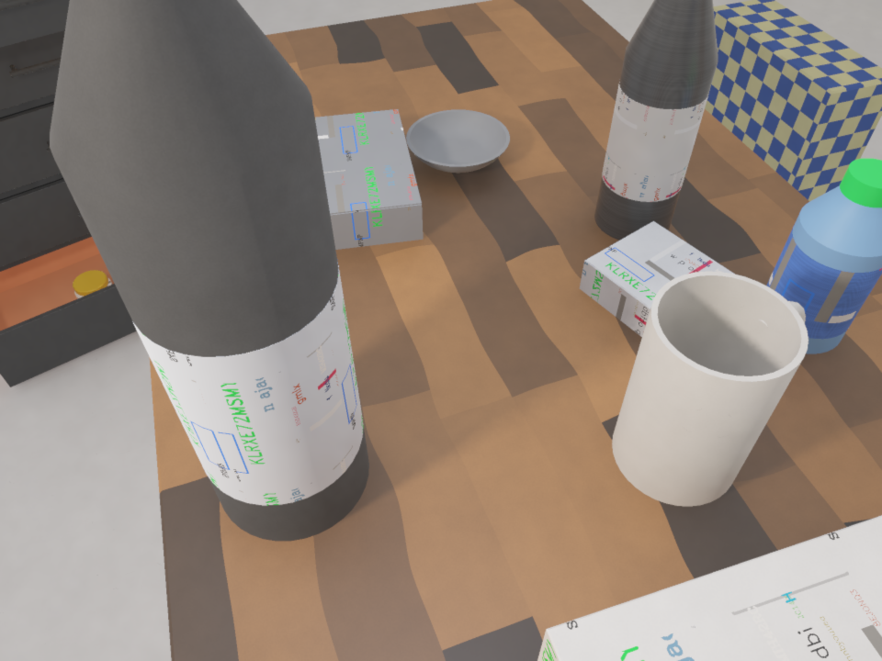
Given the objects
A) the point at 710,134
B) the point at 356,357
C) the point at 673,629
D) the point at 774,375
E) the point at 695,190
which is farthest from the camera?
the point at 710,134

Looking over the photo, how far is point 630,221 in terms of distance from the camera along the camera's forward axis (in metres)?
0.54

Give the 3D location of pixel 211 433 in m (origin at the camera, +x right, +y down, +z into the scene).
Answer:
(-0.102, 0.046, 0.314)

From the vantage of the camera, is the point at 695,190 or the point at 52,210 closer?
the point at 695,190

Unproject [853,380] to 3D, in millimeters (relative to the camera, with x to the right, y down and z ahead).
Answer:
(267, 32, 457)

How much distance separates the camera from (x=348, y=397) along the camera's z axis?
0.34 m

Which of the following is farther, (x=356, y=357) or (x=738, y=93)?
(x=738, y=93)

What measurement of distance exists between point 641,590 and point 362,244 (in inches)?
12.55

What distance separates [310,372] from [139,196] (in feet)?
0.36

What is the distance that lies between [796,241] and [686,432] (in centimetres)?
16.7

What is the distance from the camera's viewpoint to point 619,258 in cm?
49.6

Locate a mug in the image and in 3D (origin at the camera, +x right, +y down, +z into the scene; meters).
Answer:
(695,406), at (0.120, 0.036, 0.335)

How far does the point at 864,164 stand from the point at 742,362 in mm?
138

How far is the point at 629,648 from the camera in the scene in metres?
0.28

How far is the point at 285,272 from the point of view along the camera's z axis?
0.842 feet

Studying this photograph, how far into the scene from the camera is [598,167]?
0.62 m

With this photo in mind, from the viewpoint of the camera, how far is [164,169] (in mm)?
212

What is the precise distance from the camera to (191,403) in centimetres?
30.0
